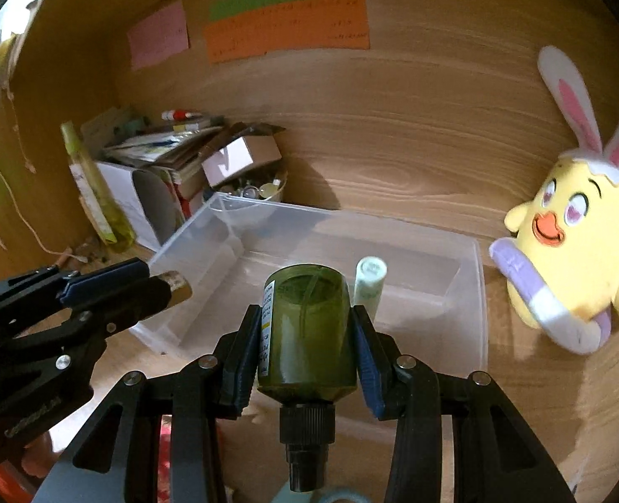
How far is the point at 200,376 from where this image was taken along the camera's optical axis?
6.9 cm

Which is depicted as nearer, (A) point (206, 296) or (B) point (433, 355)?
(B) point (433, 355)

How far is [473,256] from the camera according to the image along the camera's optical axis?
17.6cm

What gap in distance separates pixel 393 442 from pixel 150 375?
21.8cm

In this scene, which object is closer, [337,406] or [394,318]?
[337,406]

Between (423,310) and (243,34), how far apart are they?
366mm

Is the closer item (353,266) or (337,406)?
(337,406)

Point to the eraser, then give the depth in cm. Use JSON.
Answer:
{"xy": [175, 286], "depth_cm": 12.1}

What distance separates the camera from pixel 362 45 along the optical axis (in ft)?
0.646

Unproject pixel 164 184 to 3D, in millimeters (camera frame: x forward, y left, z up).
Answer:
(276, 178, 82)

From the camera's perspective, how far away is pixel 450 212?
11.29 inches

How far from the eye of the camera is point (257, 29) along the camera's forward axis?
0.696 feet

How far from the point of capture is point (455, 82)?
18.6cm

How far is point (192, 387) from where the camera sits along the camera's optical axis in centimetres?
6.3

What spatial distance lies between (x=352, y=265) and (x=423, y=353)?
10.9cm

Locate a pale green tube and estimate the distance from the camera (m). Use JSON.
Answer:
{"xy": [370, 282], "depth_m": 0.123}

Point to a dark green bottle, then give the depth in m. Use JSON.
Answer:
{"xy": [307, 328], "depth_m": 0.091}

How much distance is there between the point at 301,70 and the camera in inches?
9.37

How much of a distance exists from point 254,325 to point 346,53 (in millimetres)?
267

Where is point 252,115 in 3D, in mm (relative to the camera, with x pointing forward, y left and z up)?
(298, 74, 177)
